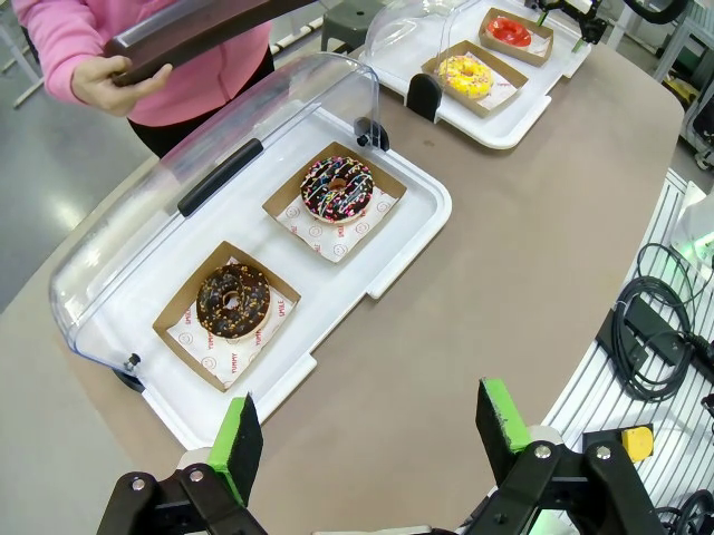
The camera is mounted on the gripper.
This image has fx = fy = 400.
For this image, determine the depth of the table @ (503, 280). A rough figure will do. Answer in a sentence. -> Along the camera's viewing axis, the table @ (503, 280) is 50 cm out.
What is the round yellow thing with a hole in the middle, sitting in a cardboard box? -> A donut
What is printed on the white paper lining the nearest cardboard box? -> It has red smiley faces and the word "yummy" printed on it.
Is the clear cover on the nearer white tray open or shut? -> Open
